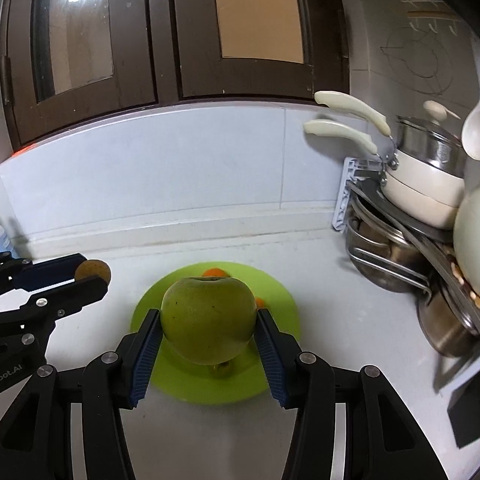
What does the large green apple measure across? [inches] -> 2 in
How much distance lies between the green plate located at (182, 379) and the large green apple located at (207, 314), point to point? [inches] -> 7 in
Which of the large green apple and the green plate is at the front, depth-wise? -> the large green apple
